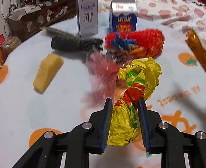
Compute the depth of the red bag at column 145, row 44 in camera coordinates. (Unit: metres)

0.246 metres

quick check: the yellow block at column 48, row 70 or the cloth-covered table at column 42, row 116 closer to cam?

the cloth-covered table

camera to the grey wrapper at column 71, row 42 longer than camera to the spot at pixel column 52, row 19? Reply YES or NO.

NO

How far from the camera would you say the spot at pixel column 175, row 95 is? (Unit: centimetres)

20.5 centimetres

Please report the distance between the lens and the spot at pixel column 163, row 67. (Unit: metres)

0.254 metres

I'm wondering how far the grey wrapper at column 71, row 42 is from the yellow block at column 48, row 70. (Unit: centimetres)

8.2 centimetres

